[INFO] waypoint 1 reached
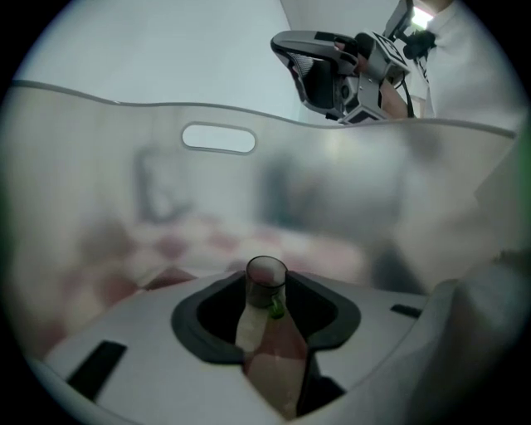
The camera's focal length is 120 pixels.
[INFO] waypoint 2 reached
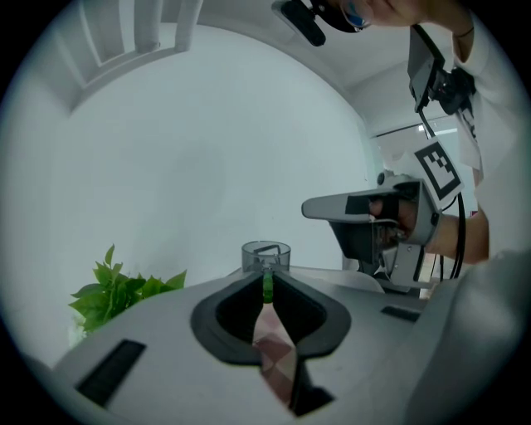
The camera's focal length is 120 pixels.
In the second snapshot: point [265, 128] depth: 52.0 centimetres
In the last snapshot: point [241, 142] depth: 46.4 centimetres
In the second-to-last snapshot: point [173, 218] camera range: 14.0 centimetres
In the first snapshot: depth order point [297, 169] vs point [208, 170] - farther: point [297, 169]
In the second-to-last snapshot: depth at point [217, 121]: 11.8 centimetres
